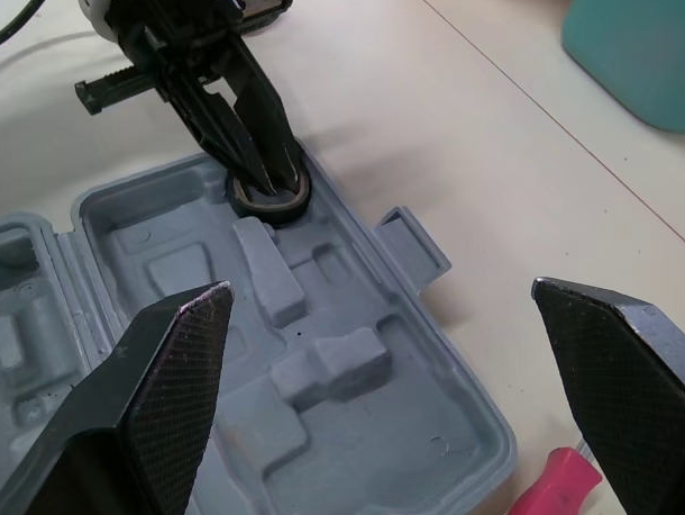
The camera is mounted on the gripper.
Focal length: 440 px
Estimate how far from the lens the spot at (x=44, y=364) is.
About 0.174 meters.
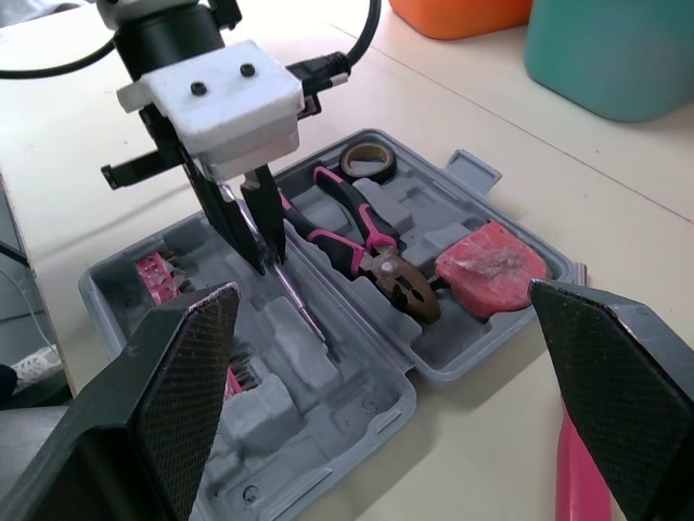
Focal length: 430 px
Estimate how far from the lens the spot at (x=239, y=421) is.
About 0.205 meters.
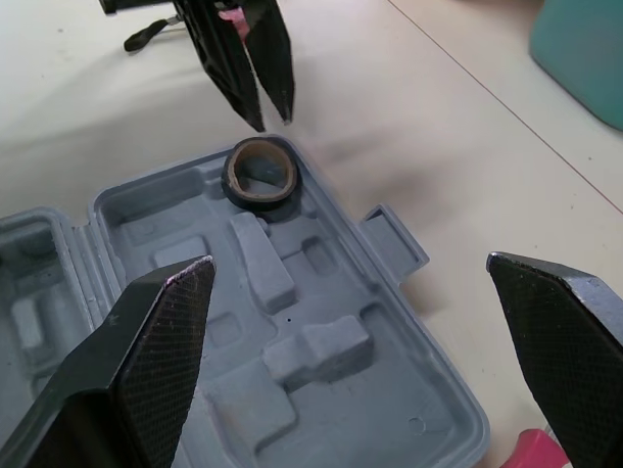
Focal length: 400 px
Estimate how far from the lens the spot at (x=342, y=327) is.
About 0.188 meters.
